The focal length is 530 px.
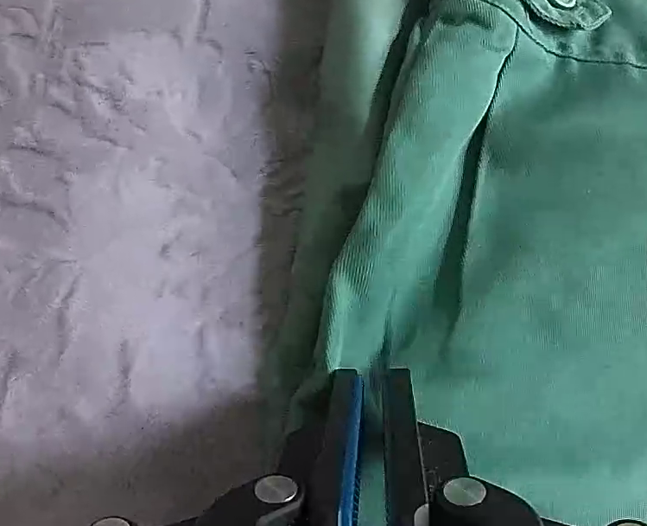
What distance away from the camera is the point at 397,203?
0.123 m

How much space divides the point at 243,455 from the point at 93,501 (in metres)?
0.046

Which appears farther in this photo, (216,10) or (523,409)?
(216,10)

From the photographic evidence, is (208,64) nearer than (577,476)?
No

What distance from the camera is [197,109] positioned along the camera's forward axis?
14.4 cm

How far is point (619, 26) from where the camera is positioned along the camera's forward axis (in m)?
0.147

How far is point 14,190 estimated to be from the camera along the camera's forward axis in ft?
0.451

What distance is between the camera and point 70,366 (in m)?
0.131

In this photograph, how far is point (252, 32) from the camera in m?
0.149

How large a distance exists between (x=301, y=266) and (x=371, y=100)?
4.7 cm

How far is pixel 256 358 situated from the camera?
0.134 metres

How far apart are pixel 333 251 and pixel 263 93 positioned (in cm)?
5.3

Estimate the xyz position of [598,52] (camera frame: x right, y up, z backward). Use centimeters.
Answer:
(8.6, 6.6, -14.1)

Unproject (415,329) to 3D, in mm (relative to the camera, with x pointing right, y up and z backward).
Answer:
(23, -17, -130)

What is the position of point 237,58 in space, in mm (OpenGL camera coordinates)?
(-26, 60, -148)

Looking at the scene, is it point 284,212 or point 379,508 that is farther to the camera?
point 284,212

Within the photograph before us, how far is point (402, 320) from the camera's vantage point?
0.129m

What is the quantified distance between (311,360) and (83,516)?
0.262 feet

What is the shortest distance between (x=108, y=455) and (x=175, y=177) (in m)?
0.078

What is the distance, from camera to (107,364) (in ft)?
0.431

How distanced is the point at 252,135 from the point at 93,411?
3.46 inches
